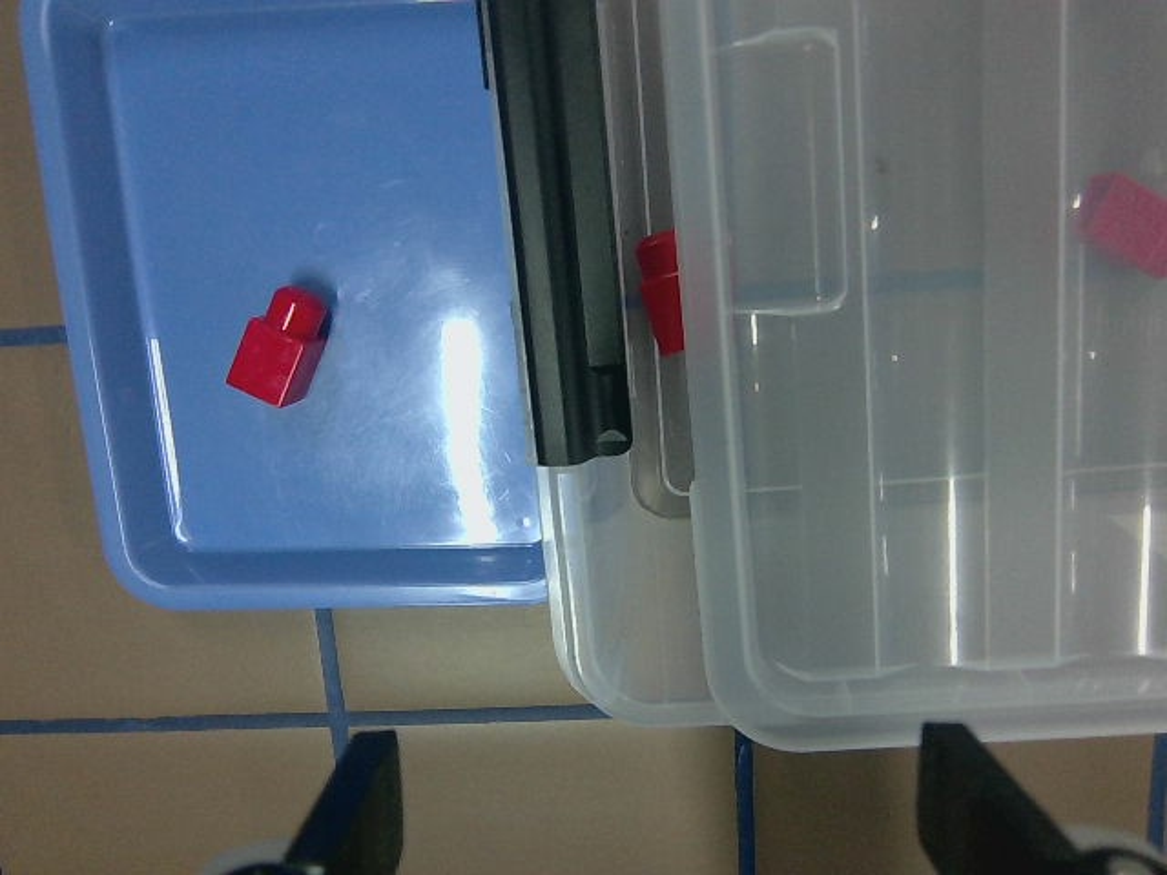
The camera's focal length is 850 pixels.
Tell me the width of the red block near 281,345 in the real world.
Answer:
The red block near 281,345 is roughly 3.8 centimeters across.
